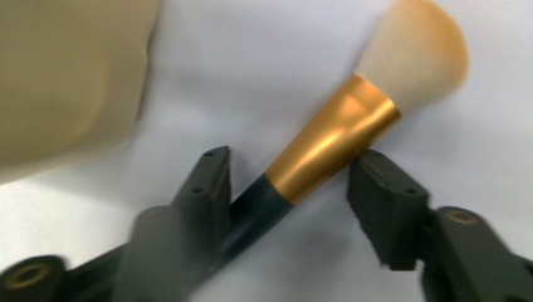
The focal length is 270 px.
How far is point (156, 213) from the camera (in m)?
0.064
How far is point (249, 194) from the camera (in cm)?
8.9
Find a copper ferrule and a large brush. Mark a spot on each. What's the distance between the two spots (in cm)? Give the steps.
Copper ferrule: pixel (360, 112), depth ~ 8.1 cm
Large brush: pixel (411, 68), depth ~ 9.1 cm
Difference across the image ~ 2.6 cm
Depth difference = 9.1 - 8.1 = 1.0 cm
Straight-line distance = sqrt(difference across the image**2 + depth difference**2) = sqrt(2.6**2 + 1.0**2) = 2.8 cm
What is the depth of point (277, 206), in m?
0.087
